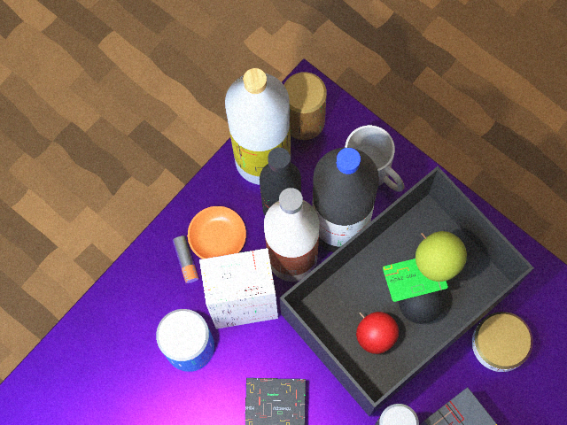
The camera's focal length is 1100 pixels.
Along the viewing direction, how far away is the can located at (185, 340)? about 5.0 feet
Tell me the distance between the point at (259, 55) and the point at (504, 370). about 3.7 feet
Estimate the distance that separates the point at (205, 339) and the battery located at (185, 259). about 0.6 feet
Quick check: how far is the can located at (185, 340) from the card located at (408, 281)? about 1.1 feet
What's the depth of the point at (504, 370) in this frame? about 5.3 feet
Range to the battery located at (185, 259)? about 5.4 feet
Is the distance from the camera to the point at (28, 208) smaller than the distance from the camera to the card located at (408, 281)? no
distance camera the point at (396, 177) about 5.4 feet
